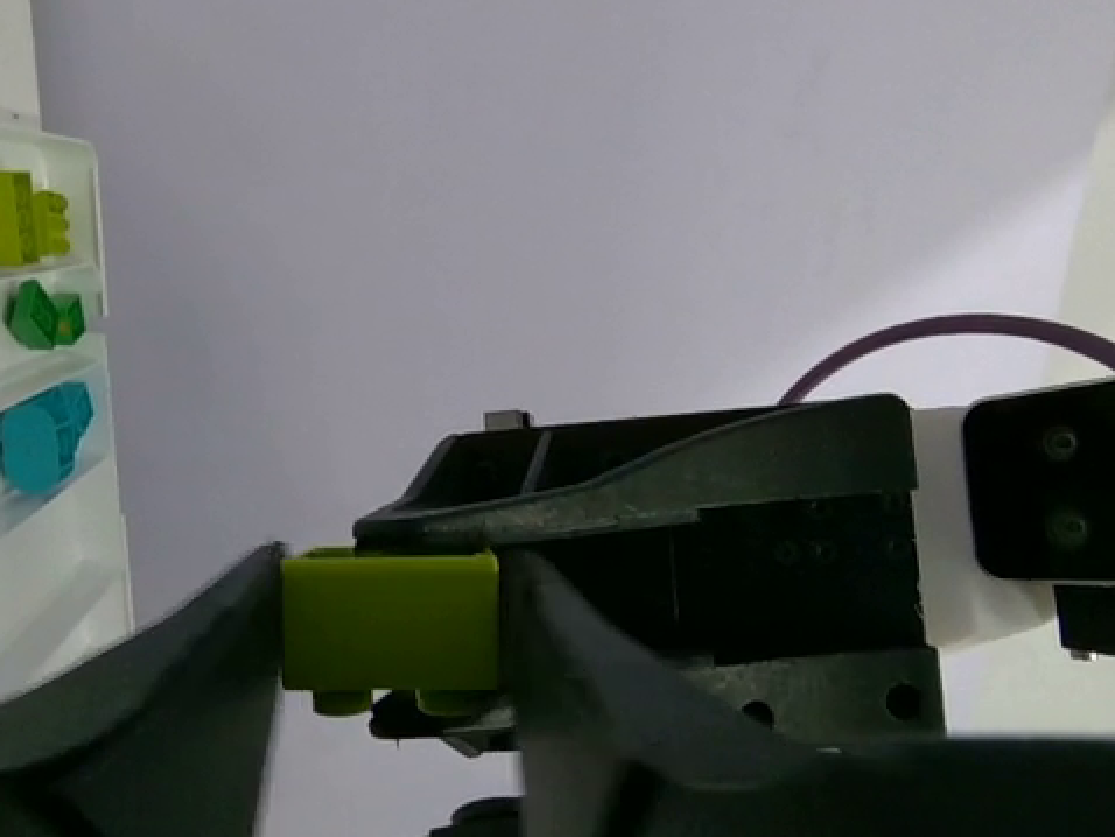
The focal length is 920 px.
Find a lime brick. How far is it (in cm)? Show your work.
Location: (388, 621)
Opposite edges: (390, 556), (390, 688)
Span in pixels = 688 − 556 = 132 px
True span ≈ 1.9 cm
Distance from the camera = focal length × true span ÷ span in pixels = 920 × 1.9 ÷ 132 = 13.2 cm
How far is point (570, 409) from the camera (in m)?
0.81
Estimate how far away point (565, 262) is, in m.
0.78
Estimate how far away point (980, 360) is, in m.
0.80
